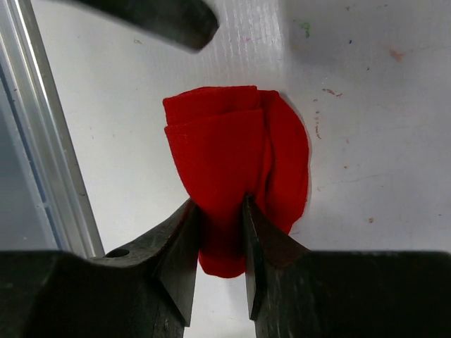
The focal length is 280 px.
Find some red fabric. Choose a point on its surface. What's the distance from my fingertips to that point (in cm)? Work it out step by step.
Where the fingertips would meet: pixel (221, 202), depth ~ 14.9 cm
Red fabric: pixel (238, 144), depth ~ 12.1 cm
Ahead = object depth - fingertip depth = 12.1 - 14.9 = -2.8 cm
Right of the fingertips ~ 0.9 cm
Down from the fingertips ~ -2.9 cm
Straight-line distance = sqrt(ahead**2 + right**2 + down**2) = sqrt((-2.8)**2 + 0.9**2 + (-2.9)**2) = 4.1 cm
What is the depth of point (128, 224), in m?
0.234
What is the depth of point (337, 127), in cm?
12.7
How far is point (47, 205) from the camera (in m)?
0.297
